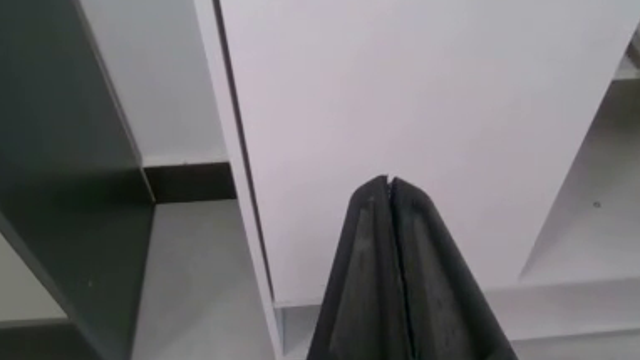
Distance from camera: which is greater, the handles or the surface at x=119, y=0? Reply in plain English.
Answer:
I can't tell, because I don't see any handles.
